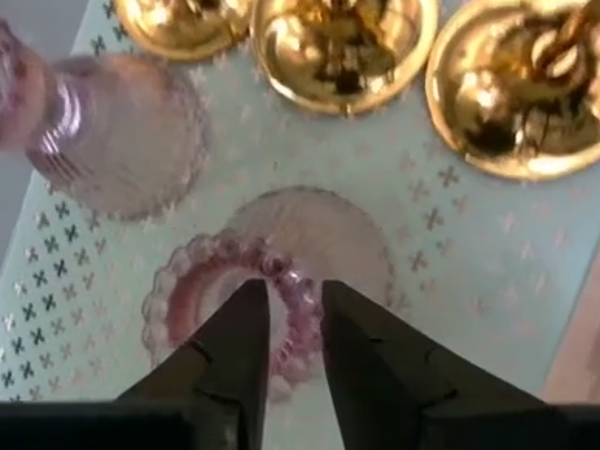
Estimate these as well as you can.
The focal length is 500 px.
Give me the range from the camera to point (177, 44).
~7.5 inches

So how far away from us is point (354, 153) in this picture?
~7.4 inches

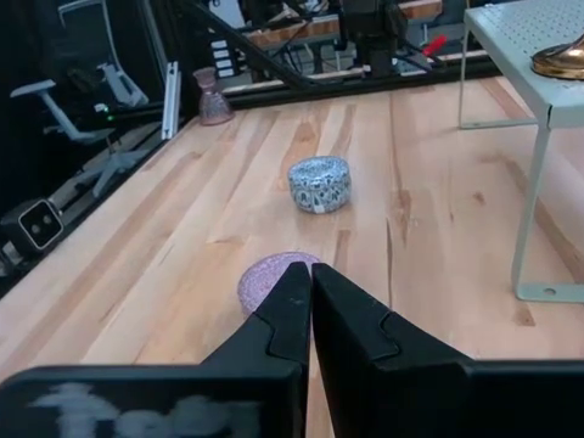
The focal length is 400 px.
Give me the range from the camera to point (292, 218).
~15.7 inches

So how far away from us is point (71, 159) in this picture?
~104.0 inches

